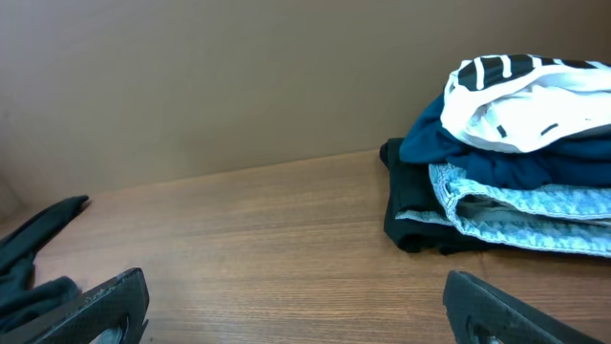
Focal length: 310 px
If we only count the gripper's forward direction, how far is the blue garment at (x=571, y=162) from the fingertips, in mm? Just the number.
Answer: 216
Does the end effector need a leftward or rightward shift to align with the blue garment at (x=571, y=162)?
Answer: right
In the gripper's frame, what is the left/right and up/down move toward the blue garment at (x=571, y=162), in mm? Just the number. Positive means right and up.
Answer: 271, -50
